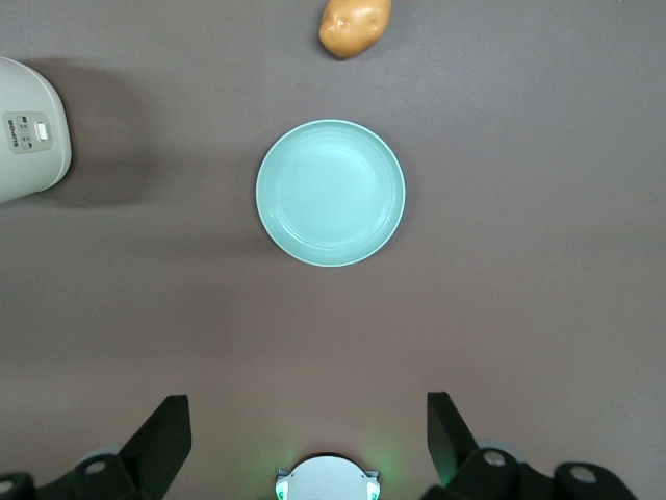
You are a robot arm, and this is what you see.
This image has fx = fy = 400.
Any idea how far the spot at pixel x=385, y=278 is from the spot at pixel x=531, y=360? Answer in centimeters. A rough figure will do.
=> 28cm
Tell me the distance from the camera to the spot at pixel x=531, y=360. Answer in centimeters. A rough figure will do.
=> 64cm
If you measured straight from the spot at pixel x=211, y=448 to the spot at pixel x=436, y=31 with a ruler, what would you get? Answer in centimeters. A rough figure will do.
=> 73cm
What depth does the camera see the spot at pixel x=165, y=20 at? Answer in centimeters. A rough figure will do.
=> 48cm
What depth does the camera see the spot at pixel x=524, y=177 at? Answer in centimeters. A rough figure will do.
=> 55cm
Estimate depth: the spot at pixel x=385, y=278. Answer in centimeters. A rough figure will do.
=> 59cm
Along the viewing direction, how far away is the spot at pixel x=211, y=448? Answer in centimeters. A rough figure will do.
=> 69cm
What is the distance between the camera and the spot at pixel x=643, y=151? Answer in centimeters. A rough figure will do.
=> 54cm
